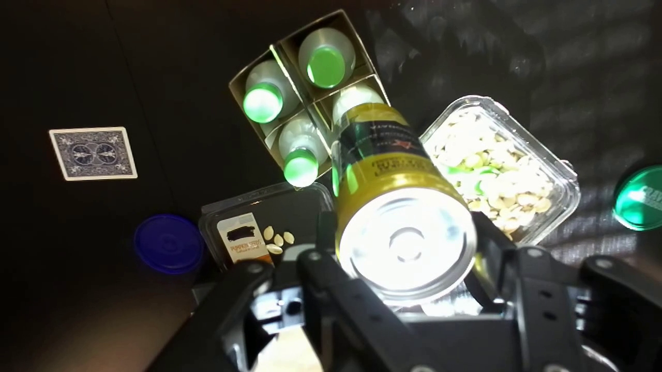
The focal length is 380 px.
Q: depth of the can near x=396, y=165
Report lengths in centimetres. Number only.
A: 15.5
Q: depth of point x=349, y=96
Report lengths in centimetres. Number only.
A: 32.8
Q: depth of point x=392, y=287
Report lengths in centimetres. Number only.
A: 15.4
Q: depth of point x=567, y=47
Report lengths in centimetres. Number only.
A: 40.8
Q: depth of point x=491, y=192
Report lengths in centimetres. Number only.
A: 40.3
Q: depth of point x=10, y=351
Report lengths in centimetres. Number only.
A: 58.9
